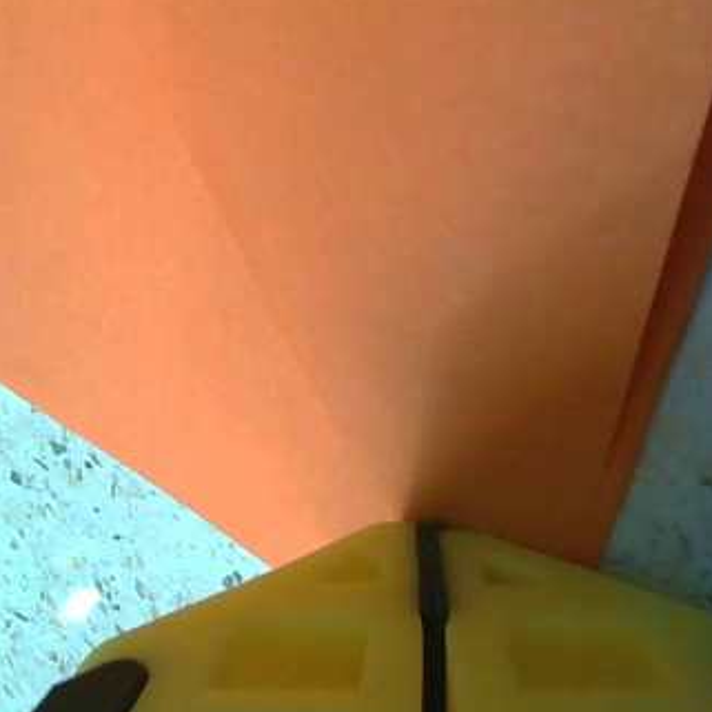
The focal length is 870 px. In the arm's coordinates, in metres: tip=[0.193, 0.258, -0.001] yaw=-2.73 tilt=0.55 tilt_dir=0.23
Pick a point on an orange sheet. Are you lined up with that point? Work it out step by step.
Orange sheet: at (349, 16)
Where the gripper would land: (437, 568)
Error right in the image ≈ -0.008 m
Error up in the image ≈ 0.057 m
Image right, in the arm's axes = (cos(yaw), sin(yaw)) = (cos(-2.73), sin(-2.73)) = (-0.916, -0.400)
Image up, in the arm's axes = (-sin(yaw), cos(yaw)) = (0.400, -0.916)
Move = error right · image right + error up · image up = -0.008 · (-0.916, -0.400) + 0.057 · (0.400, -0.916) = (0.030, -0.049) m
Goal = tip + move = (0.193, 0.258) + (0.030, -0.049) = (0.223, 0.209) m
Length of the move = √(0.030² + (-0.049)²) = 0.057 m
Lined up (within 0.02 m)? 0.057 ≥ 0.02, so no
